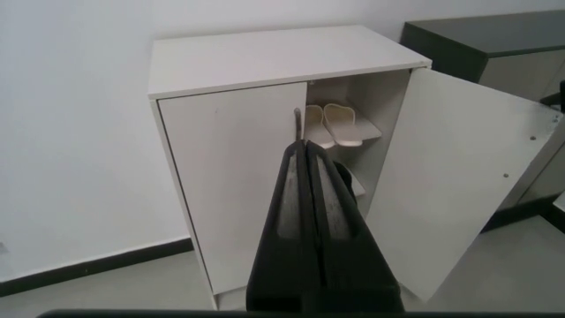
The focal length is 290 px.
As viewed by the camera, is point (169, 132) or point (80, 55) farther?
point (80, 55)

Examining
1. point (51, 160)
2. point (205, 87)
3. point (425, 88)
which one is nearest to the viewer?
point (205, 87)

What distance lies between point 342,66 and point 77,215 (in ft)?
2.960

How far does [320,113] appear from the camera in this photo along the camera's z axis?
782 millimetres

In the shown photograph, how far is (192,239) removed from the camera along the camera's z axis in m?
0.655

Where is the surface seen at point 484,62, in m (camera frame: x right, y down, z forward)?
(0.452, -0.225, 0.638)

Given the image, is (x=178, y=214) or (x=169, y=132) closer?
(x=169, y=132)

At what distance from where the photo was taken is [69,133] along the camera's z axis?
0.728 meters

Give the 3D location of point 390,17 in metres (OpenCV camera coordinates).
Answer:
(0.304, -0.408, 0.802)

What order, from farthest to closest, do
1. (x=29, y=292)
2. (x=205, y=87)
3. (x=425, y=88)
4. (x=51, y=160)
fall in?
(x=29, y=292), (x=51, y=160), (x=425, y=88), (x=205, y=87)

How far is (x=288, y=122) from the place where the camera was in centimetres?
55.5

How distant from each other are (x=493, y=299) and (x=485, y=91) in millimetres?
966

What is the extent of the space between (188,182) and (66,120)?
1.333ft

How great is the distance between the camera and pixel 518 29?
0.773 metres

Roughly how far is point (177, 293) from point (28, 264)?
0.495 metres

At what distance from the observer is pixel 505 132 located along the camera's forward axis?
54.8 centimetres

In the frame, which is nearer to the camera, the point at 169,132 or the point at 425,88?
the point at 169,132

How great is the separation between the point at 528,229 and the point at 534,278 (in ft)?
0.854

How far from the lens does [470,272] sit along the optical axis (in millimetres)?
1161

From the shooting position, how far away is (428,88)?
60.3cm

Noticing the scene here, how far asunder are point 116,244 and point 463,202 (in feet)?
3.598

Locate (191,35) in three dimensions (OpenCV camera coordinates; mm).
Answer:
(-213, -298, 673)

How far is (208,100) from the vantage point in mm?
469
